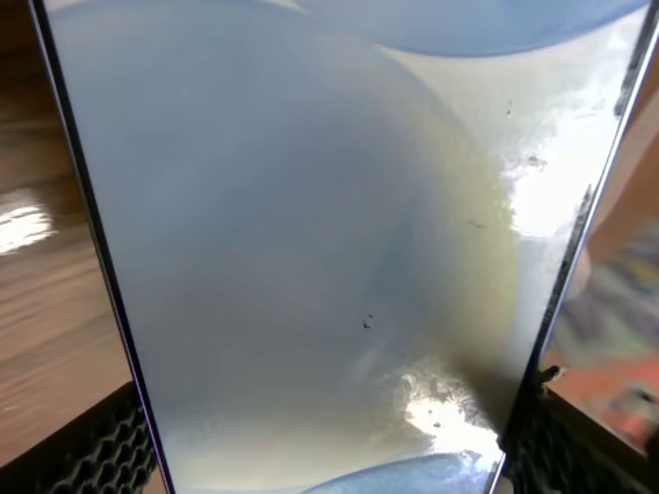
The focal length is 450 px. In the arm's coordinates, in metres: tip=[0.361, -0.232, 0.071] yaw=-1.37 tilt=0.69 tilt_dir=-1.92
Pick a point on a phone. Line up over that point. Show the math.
Phone: pixel (345, 151)
Going straight down, the gripper lands at: (309, 405)
Error right in the picture ~ 0.011 m
Error up in the picture ~ 0.055 m
Picture right, in the arm's axes = (cos(yaw), sin(yaw)) = (cos(-1.37), sin(-1.37)) = (0.199, -0.980)
Picture up, in the arm's axes = (-sin(yaw), cos(yaw)) = (0.980, 0.199)
Move = error right * picture right + error up * picture up = 0.011 * (0.199, -0.980) + 0.055 * (0.980, 0.199) = (0.056, 0.000) m
New position = tip + move = (0.361, -0.232) + (0.056, 0.000) = (0.417, -0.232) m
Length of the move = sqrt(0.056**2 + 0.000**2) = 0.056 m
Lined up before moving (within 0.02 m)? 0.056 >= 0.02, so no
